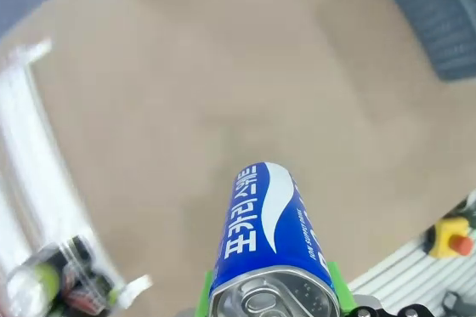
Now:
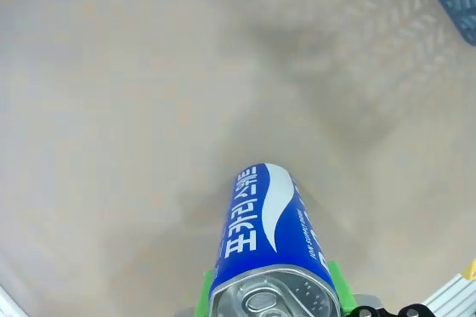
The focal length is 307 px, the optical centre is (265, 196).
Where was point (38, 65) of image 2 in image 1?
[193, 28]
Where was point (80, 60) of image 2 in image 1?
[227, 35]
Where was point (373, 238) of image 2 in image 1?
[380, 181]
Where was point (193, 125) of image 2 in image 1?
[290, 90]
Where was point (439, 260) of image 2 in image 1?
[419, 209]
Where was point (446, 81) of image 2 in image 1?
[424, 96]
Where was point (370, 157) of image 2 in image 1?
[381, 130]
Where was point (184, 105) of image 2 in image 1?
[287, 78]
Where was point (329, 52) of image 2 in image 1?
[365, 69]
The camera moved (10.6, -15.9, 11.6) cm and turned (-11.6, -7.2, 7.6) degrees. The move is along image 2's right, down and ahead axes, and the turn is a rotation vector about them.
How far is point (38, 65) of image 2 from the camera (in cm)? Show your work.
In image 1: (193, 28)
Lens distortion: too large to triangulate
Depth ≈ 19.0 cm
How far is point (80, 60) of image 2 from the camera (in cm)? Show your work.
In image 1: (227, 35)
Lens distortion: too large to triangulate
Depth ≈ 19.3 cm
